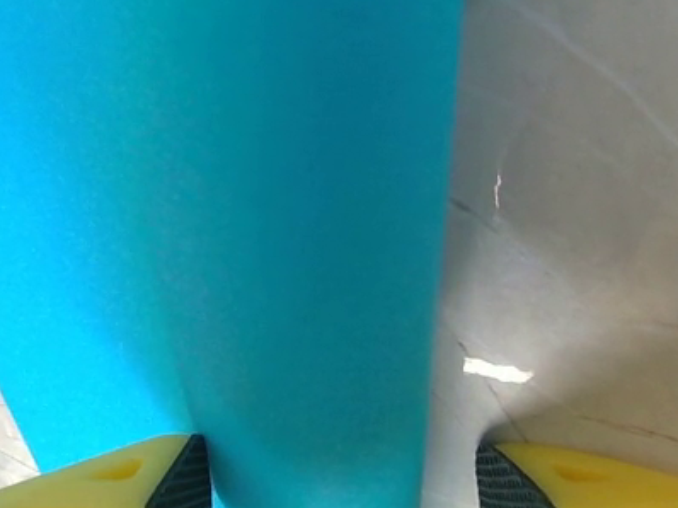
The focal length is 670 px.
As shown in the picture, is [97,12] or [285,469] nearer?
[97,12]

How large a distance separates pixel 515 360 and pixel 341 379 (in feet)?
0.075

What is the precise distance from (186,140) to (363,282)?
26 millimetres

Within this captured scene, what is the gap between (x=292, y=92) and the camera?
0.065 metres

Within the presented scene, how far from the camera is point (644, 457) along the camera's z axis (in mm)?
81

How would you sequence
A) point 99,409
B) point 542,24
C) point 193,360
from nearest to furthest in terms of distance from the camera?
point 542,24
point 193,360
point 99,409

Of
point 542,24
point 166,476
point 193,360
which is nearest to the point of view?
point 542,24

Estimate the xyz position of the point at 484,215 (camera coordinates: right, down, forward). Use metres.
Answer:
(0.015, -0.004, 0.068)

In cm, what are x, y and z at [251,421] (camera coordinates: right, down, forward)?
(-1.3, 2.5, 10.0)

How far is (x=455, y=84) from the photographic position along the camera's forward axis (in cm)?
6.0

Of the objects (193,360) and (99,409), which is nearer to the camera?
(193,360)

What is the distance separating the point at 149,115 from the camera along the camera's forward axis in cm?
7.4

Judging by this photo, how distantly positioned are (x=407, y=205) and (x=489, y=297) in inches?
0.57

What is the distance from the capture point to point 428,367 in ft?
0.279

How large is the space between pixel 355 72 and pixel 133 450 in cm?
5.5

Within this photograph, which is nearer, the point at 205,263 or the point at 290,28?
the point at 290,28

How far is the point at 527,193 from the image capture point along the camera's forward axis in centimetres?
6.5

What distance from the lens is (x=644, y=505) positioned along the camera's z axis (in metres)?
0.071

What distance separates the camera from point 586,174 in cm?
6.1

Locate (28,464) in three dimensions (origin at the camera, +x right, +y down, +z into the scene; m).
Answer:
(-0.071, 0.048, 0.155)

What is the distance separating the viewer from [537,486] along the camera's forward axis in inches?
2.94

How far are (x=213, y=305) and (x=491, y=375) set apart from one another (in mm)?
37

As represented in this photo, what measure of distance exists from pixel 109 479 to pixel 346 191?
43 millimetres
